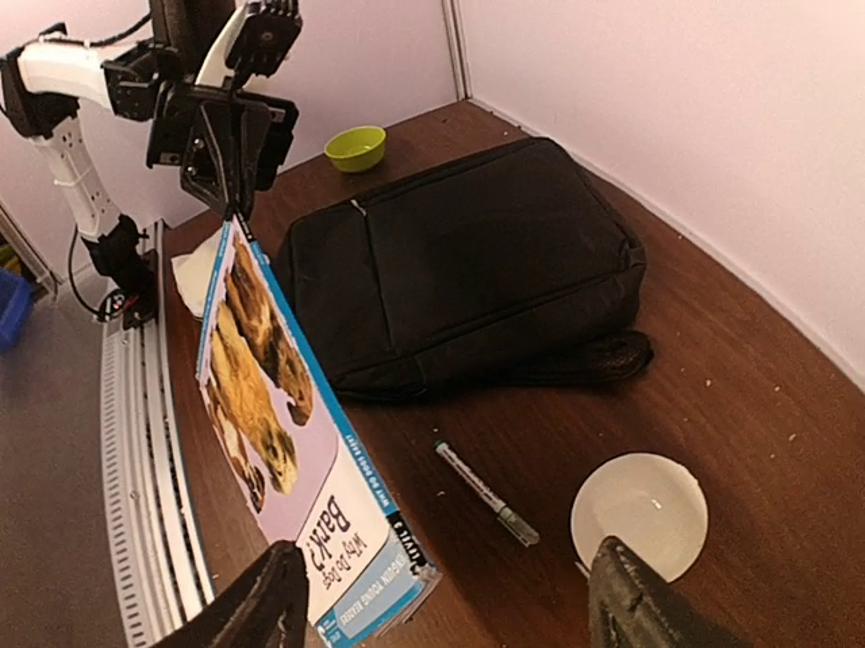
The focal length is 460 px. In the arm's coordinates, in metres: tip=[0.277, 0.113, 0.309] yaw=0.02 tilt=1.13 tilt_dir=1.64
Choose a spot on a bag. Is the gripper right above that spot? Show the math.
Bag: pixel (481, 266)
Where the gripper would land: (487, 627)
Offset right in the image: about 0.019 m
Offset up in the image: about 0.357 m
Image right, in the arm's axes = (cos(yaw), sin(yaw)) = (cos(0.02), sin(0.02)) = (1.000, 0.020)
Image up, in the arm's axes = (-sin(yaw), cos(yaw)) = (-0.020, 1.000)
Move = offset right * image right + offset up * image up = 0.019 * (1.000, 0.020) + 0.357 * (-0.020, 1.000) = (0.012, 0.357) m
Target = tip + move = (0.277, 0.113) + (0.012, 0.357) = (0.289, 0.470) m
Length of the move = sqrt(0.012^2 + 0.357^2) = 0.357 m
Lined up (within 0.02 m)? 0.357 >= 0.02, so no
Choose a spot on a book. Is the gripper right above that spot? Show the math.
Book: pixel (307, 478)
Where the gripper would land: (487, 627)
Offset right in the image: about -0.069 m
Offset up in the image: about 0.053 m
Image right, in the arm's axes = (cos(yaw), sin(yaw)) = (cos(0.02), sin(0.02)) = (1.000, 0.020)
Image up, in the arm's axes = (-sin(yaw), cos(yaw)) = (-0.020, 1.000)
Move = offset right * image right + offset up * image up = -0.069 * (1.000, 0.020) + 0.053 * (-0.020, 1.000) = (-0.070, 0.052) m
Target = tip + move = (0.277, 0.113) + (-0.070, 0.052) = (0.207, 0.165) m
Length of the move = sqrt((-0.070)^2 + 0.052^2) = 0.087 m
Lined up (within 0.02 m)? 0.087 >= 0.02, so no
